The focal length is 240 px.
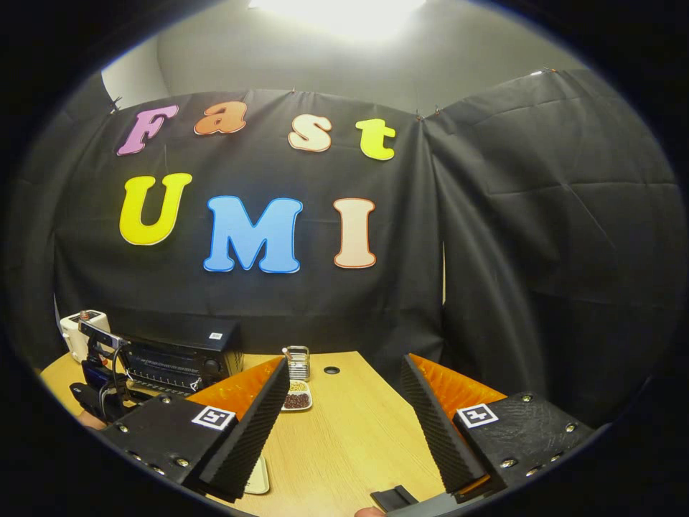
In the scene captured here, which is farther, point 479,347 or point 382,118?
point 382,118

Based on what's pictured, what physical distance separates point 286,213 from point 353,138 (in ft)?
1.613

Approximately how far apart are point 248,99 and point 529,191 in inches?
48.53

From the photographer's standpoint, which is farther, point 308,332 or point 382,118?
point 382,118

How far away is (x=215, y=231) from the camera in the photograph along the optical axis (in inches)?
28.28

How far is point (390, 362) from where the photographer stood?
0.890 m

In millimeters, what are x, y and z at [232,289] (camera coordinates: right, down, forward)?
(-396, 120, 735)

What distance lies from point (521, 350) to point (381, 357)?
57.5cm

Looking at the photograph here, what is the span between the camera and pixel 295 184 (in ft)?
2.643

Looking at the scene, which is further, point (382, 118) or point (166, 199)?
point (382, 118)

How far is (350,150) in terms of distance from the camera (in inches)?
34.64

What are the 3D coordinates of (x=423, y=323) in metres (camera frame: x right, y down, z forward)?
(0.335, 0.313, 0.904)

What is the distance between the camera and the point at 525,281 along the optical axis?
22.93 inches

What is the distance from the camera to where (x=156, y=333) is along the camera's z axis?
0.414 m

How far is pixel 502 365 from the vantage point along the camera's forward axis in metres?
0.584

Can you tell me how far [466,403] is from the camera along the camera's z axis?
7.6 cm

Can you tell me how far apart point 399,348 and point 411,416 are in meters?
0.473

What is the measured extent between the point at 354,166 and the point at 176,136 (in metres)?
0.818

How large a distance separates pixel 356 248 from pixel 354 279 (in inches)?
5.32

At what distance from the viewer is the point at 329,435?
0.361 meters

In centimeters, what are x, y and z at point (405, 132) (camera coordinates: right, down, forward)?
(31.0, -72.8, 97.8)
